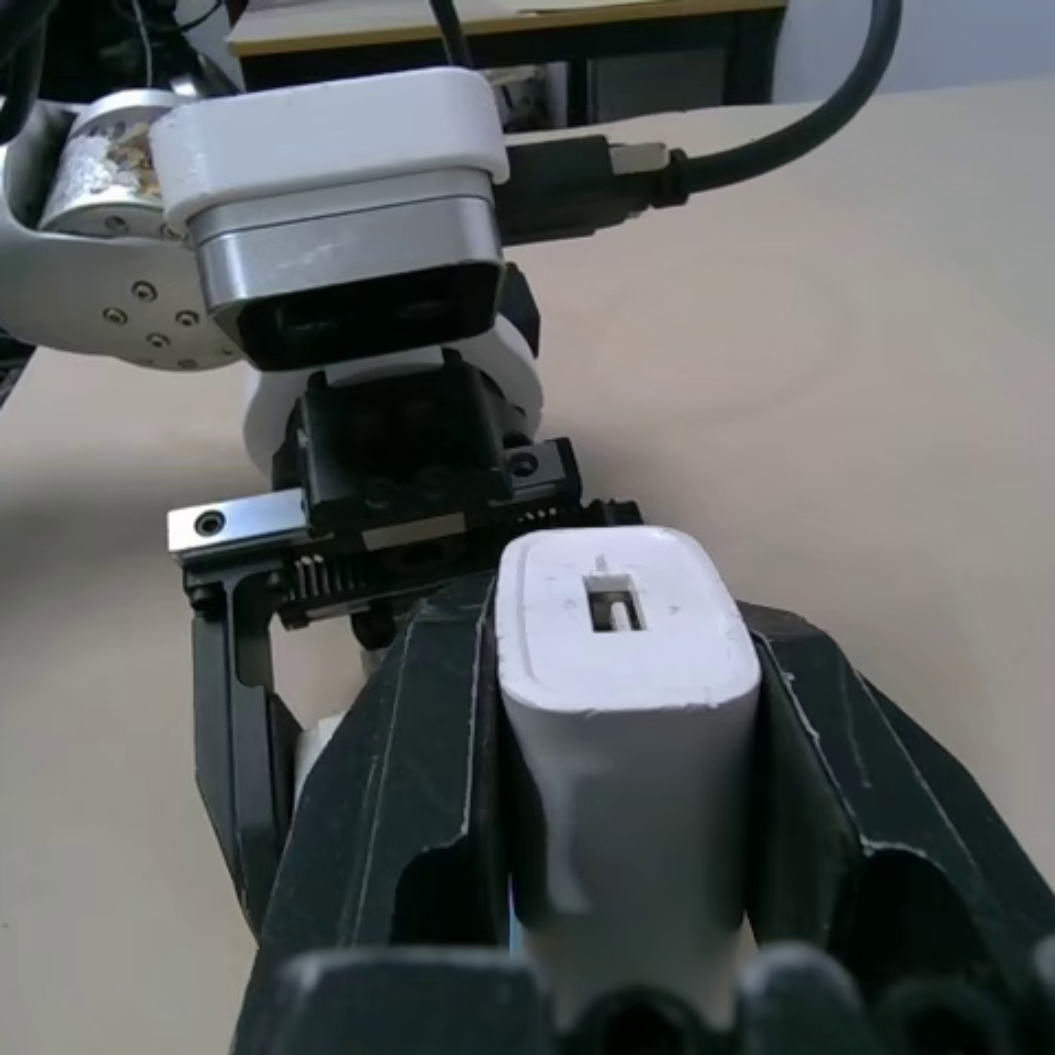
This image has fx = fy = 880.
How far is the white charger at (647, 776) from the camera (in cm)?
7.1
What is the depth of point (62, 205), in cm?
20.3
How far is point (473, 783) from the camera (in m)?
0.061
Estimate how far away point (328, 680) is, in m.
0.215
